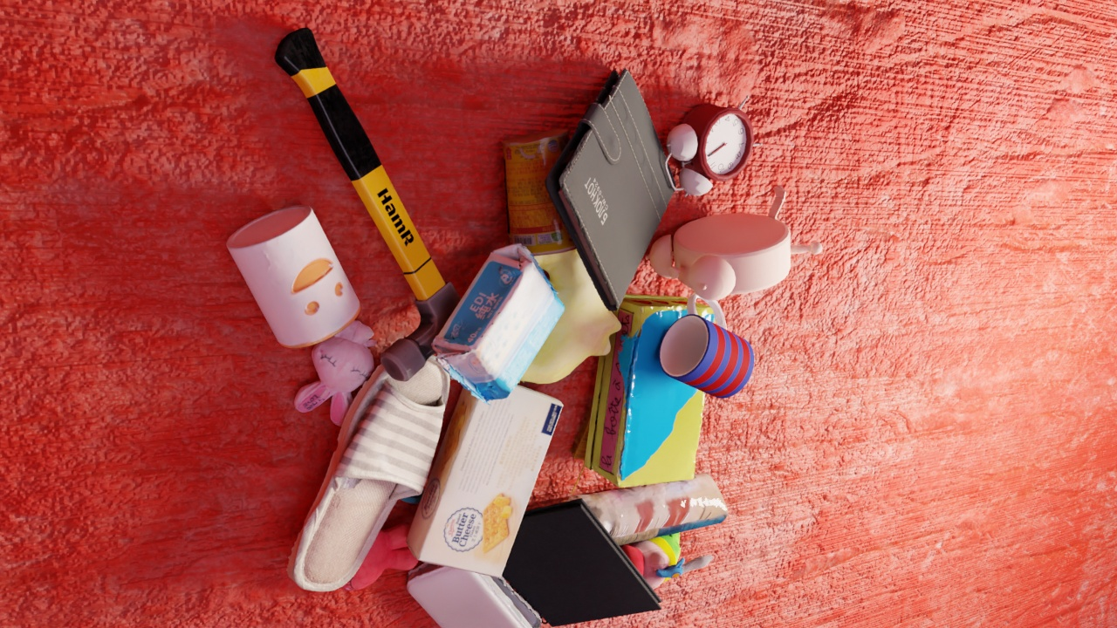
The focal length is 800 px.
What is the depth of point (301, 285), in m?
0.686
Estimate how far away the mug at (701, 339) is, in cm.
90.1
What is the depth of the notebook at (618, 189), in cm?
81.7
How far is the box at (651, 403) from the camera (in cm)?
96.2
